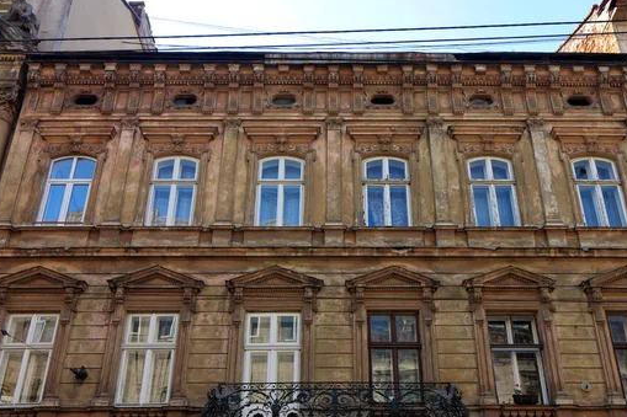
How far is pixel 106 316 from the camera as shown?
12.7 meters

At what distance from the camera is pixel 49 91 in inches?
617

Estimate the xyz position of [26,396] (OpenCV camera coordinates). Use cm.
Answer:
(-521, 343, 1209)

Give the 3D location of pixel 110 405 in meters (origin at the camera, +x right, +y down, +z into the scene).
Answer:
(-3.58, 3.47, 11.68)

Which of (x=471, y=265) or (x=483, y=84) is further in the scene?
(x=483, y=84)

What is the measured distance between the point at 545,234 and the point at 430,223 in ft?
7.69

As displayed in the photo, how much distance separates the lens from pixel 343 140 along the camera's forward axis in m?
14.8

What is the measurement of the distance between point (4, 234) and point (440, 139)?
9417 mm

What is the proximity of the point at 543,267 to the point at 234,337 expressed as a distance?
20.3 feet

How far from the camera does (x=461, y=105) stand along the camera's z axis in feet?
49.9

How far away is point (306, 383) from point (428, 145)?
6282 mm

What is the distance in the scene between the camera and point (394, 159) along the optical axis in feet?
48.5

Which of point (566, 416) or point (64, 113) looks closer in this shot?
point (566, 416)

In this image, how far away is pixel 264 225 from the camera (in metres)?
13.8

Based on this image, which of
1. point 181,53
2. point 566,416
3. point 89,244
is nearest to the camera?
point 566,416

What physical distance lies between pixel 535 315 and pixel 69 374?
8.79 m

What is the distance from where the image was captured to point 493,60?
1556 cm

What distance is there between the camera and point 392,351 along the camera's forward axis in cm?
1234

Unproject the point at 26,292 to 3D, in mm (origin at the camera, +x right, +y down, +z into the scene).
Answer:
(-5564, 1627, 12947)

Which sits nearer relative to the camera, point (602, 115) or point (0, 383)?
point (0, 383)

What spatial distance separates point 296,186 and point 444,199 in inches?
126

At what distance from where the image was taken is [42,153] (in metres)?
14.9

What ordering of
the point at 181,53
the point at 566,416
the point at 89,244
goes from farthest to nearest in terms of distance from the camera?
the point at 181,53 > the point at 89,244 > the point at 566,416
